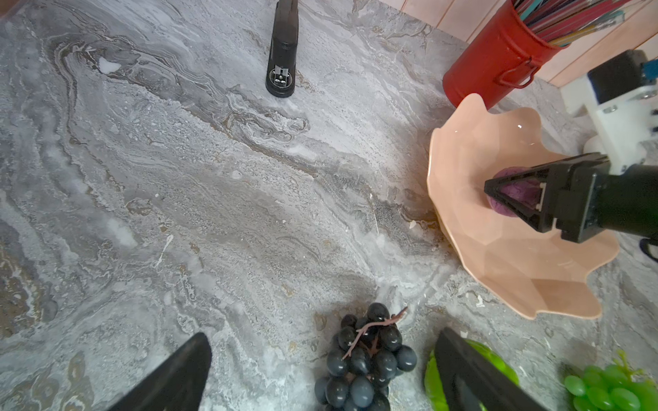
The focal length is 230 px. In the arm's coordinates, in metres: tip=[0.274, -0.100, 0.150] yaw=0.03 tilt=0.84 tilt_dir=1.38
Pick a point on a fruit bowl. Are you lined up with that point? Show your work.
Fruit bowl: at (531, 267)
Spot straight below the gripper: (284, 320)
Gap right in the picture ≈ 0.284 m
Gap up in the picture ≈ 0.050 m
Picture right, in the arm's axes = (cos(yaw), sin(yaw)) = (cos(0.03), sin(0.03)) = (1.000, 0.030)
Picture up, in the arm's axes = (-sin(yaw), cos(yaw)) = (-0.030, 1.000)
Move = gap right × picture right + gap up × picture up = 0.284 × (1.000, 0.030) + 0.050 × (-0.030, 1.000) = (0.282, 0.059) m
Target = tip + move = (0.274, -0.100) + (0.282, 0.059) = (0.556, -0.041) m
Length of the move = √(0.282² + 0.059²) = 0.288 m
Lined up (within 0.02 m)? 0.288 ≥ 0.02, so no
